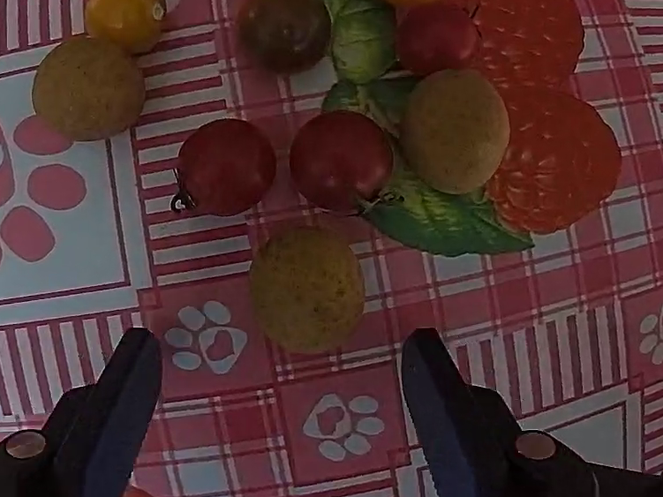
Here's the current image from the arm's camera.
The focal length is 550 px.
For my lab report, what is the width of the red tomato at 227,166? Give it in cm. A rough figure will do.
2 centimetres
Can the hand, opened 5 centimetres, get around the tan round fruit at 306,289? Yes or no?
yes
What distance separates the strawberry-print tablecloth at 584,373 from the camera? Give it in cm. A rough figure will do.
13 centimetres
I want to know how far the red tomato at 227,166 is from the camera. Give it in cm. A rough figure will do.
12 centimetres
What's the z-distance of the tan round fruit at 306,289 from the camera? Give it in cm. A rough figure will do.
12 centimetres
